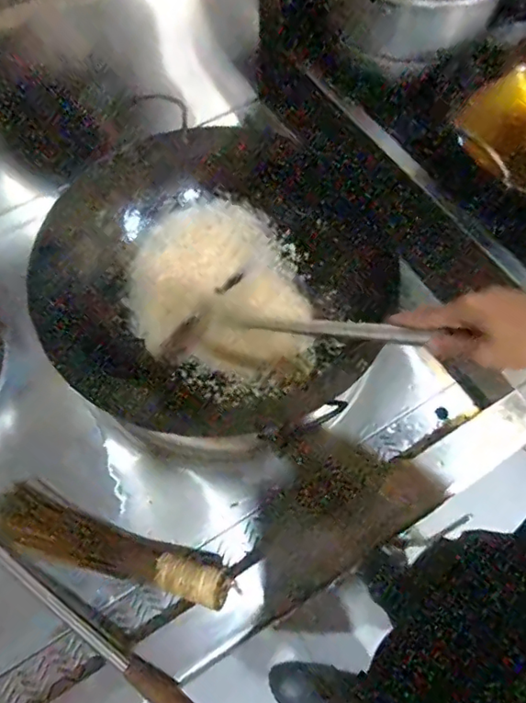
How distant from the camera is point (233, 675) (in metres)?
1.337

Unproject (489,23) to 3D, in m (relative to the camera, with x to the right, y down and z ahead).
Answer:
(0.354, -0.512, 0.841)

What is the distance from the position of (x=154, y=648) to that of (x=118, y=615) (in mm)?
84

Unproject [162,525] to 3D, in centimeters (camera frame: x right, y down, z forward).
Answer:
(-19.6, 34.0, 106.5)

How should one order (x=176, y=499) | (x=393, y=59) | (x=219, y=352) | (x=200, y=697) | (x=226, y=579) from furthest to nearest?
(x=200, y=697) > (x=176, y=499) > (x=393, y=59) > (x=219, y=352) > (x=226, y=579)

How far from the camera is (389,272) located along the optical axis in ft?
2.699

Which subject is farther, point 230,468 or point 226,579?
point 230,468

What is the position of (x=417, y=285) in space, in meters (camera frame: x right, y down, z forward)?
(0.239, -0.102, 0.837)

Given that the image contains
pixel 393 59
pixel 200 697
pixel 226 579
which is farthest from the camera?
pixel 200 697

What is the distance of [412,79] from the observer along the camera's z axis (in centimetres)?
92.6

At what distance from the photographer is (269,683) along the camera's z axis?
4.397 feet

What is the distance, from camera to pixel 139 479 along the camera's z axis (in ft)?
3.501

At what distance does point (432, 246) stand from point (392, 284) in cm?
8.5

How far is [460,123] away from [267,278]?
463mm

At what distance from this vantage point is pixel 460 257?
32.12 inches

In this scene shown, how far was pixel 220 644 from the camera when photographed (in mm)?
646

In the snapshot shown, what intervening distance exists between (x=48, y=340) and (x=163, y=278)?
0.622ft

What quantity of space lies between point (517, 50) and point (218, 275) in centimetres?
60.2

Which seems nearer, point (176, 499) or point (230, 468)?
point (230, 468)

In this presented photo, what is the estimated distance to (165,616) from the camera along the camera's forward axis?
70.0cm

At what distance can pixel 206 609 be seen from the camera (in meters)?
0.662

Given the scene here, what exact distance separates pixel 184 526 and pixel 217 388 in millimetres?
467

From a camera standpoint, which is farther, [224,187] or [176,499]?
[176,499]
